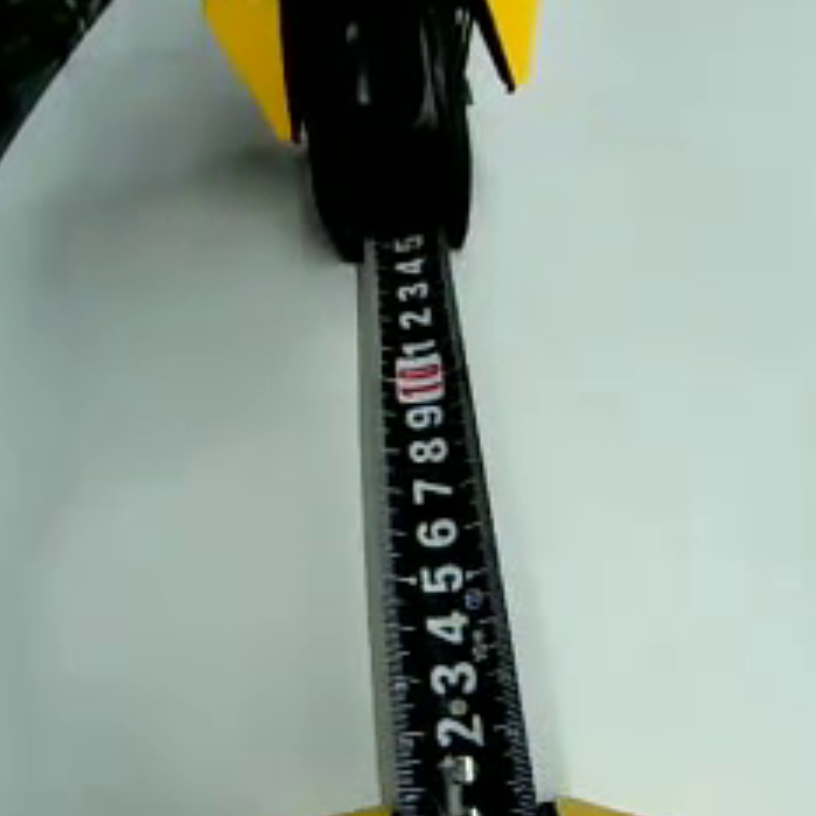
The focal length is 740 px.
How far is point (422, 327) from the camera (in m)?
0.181
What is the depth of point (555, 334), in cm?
18.4
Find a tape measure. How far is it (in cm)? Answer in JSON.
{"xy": [460, 779], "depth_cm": 11.6}
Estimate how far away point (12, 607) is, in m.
0.153
